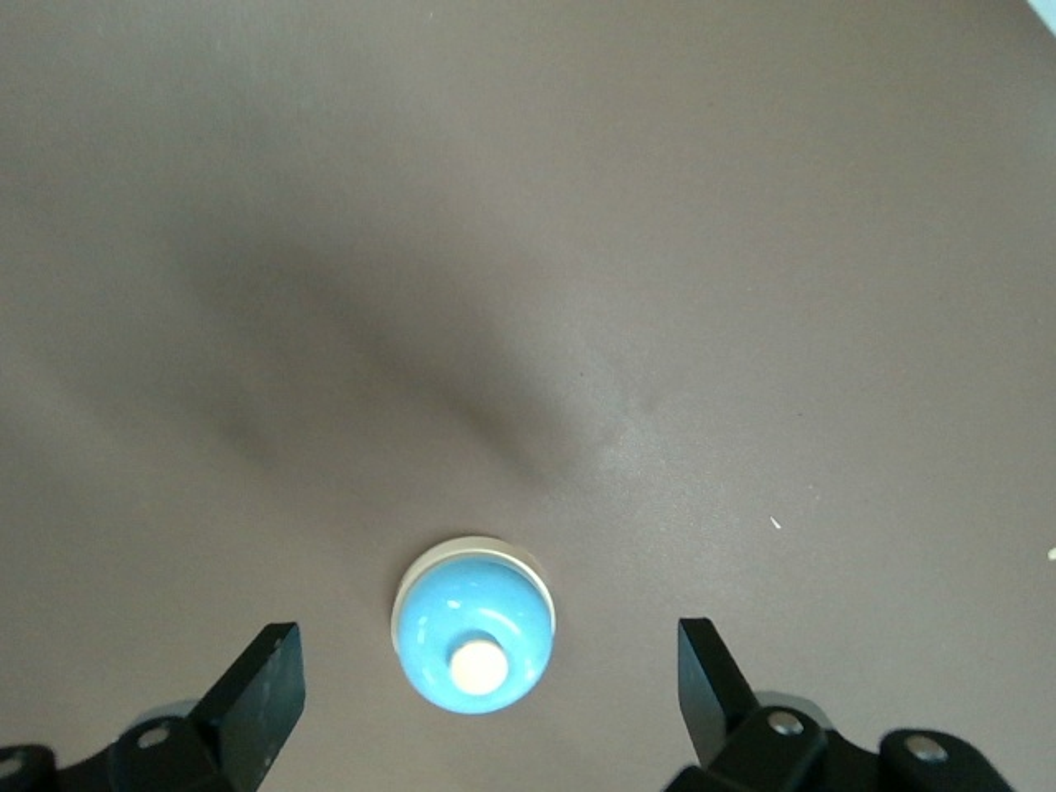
the blue bell - width - 60 millimeters
